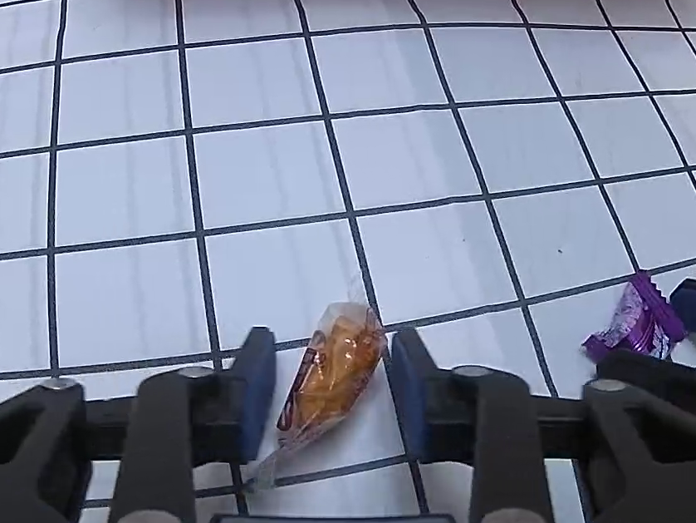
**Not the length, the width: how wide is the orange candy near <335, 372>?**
17 mm

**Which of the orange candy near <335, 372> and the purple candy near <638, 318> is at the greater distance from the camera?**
The purple candy

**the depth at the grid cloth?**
200 mm

